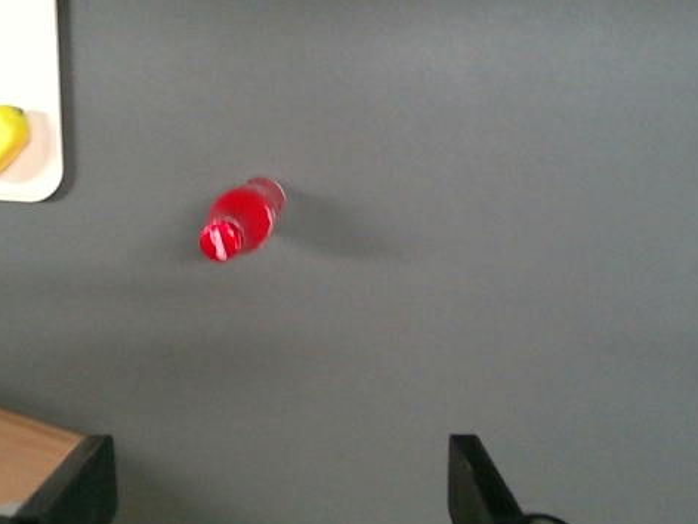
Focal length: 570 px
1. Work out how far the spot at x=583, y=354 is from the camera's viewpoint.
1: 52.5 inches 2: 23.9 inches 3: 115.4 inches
2
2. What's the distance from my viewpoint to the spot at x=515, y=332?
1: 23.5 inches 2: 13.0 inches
1
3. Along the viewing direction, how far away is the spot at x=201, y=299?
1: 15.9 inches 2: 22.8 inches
2
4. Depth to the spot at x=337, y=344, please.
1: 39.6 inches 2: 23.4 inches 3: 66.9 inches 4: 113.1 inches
2
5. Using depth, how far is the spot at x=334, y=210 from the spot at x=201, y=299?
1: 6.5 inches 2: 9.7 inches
1
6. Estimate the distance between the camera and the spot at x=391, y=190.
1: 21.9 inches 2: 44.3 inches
1
